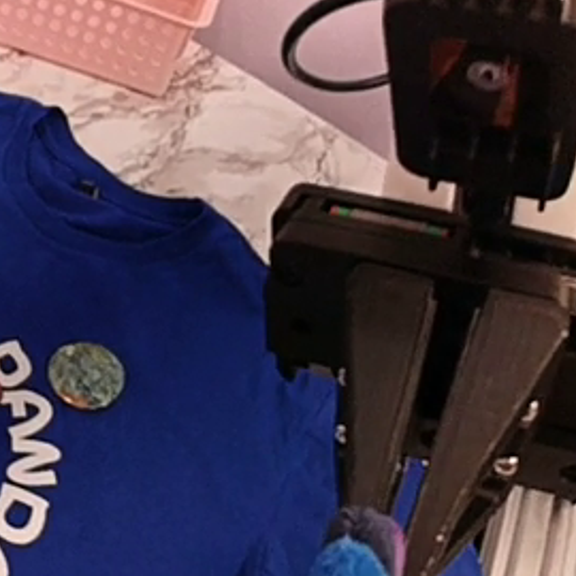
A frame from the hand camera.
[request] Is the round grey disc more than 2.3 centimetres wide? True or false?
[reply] true
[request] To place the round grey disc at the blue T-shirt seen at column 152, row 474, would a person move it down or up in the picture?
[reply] down
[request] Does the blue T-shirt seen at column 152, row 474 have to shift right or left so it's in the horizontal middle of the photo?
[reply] right
